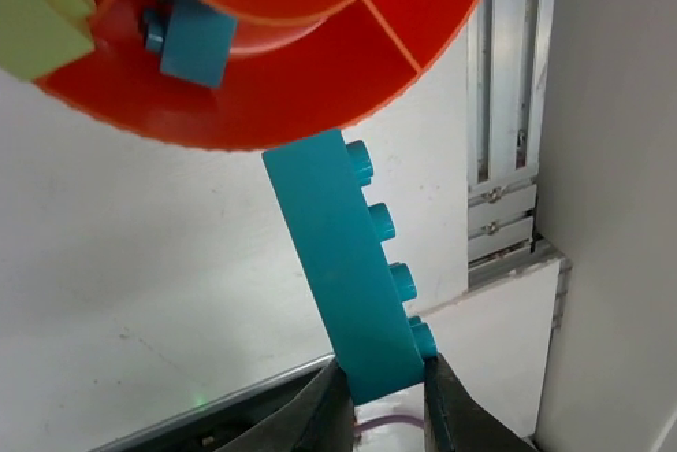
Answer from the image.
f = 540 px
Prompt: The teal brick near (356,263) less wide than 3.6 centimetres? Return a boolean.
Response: True

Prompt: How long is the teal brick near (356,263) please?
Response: About 6.3 centimetres

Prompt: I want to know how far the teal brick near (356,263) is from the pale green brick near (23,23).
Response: About 8.4 centimetres

